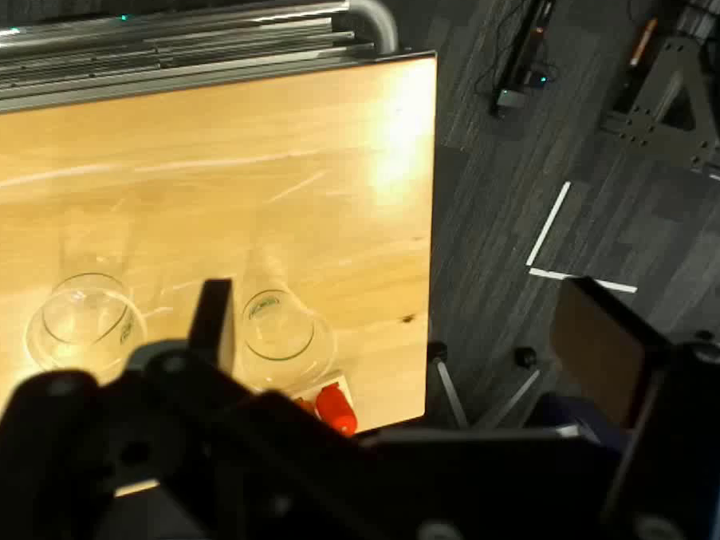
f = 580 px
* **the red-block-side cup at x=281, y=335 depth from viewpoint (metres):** 0.62
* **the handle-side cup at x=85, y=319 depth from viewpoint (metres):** 0.55
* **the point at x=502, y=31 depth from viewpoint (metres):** 1.35
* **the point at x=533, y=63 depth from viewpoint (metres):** 1.37
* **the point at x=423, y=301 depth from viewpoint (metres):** 0.66
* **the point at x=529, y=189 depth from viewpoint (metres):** 1.56
